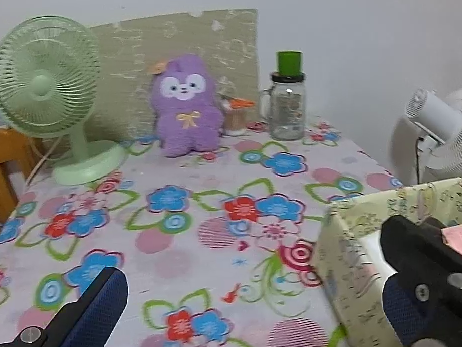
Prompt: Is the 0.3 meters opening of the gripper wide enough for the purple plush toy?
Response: yep

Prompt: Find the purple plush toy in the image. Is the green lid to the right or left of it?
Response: right

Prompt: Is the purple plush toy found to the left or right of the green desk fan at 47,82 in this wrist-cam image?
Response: right

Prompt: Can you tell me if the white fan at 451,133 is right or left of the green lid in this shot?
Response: right

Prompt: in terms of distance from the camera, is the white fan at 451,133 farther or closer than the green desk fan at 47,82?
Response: farther

